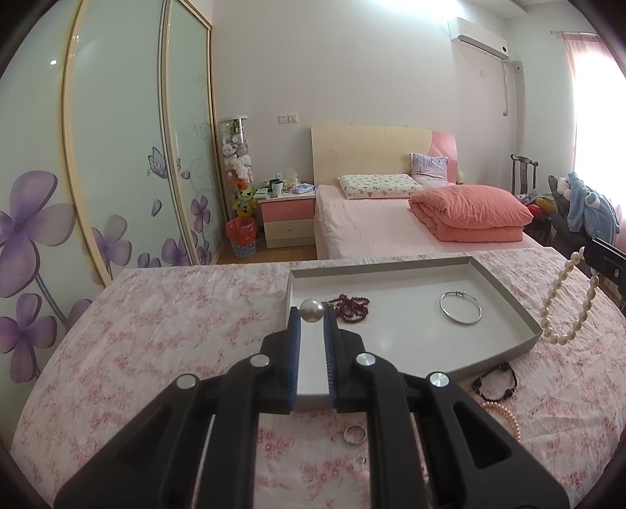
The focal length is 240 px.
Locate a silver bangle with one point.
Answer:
(461, 312)

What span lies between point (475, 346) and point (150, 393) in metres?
0.401

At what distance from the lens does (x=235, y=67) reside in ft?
5.352

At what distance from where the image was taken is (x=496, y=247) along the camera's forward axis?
1.052 metres

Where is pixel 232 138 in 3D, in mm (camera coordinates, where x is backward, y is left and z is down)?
(-1792, 679, -989)

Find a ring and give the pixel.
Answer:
[356,434]

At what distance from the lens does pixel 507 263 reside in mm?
396

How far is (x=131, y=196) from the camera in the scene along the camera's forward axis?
0.903m

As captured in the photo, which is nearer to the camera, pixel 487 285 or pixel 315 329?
pixel 315 329

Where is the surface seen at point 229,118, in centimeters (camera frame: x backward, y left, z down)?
(-174.7, 71.0, -117.7)

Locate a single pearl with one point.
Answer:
(312, 311)

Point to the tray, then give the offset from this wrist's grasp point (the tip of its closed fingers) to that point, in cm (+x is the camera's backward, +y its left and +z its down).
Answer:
(504, 309), offset (-14.3, -29.5, 4.9)

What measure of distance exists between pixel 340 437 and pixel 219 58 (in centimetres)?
260.8

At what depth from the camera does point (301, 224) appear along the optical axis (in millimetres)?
2016

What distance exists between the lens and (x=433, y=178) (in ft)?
6.465

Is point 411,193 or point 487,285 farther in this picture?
point 411,193

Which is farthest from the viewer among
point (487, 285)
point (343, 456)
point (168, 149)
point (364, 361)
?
point (168, 149)

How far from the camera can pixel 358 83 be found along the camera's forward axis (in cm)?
178.0

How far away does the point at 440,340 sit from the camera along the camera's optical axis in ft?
0.847

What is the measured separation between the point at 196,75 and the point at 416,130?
2.046 metres

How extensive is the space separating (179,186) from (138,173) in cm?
40.0
